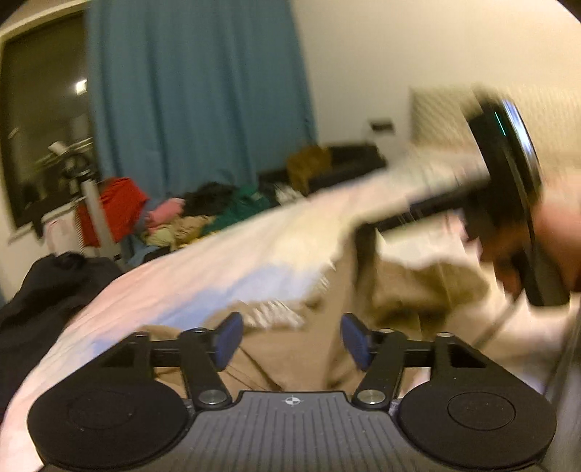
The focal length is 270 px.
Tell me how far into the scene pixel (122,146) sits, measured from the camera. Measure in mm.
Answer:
That's 1196 millimeters.
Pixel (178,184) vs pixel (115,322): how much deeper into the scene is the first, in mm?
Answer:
About 1071 millimeters further away.
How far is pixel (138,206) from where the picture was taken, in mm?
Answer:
1095 millimeters from the camera.
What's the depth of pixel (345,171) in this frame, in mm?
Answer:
The depth is 1395 millimeters.
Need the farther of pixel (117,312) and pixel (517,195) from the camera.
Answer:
pixel (117,312)
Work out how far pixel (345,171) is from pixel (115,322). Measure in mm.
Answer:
1287 millimeters
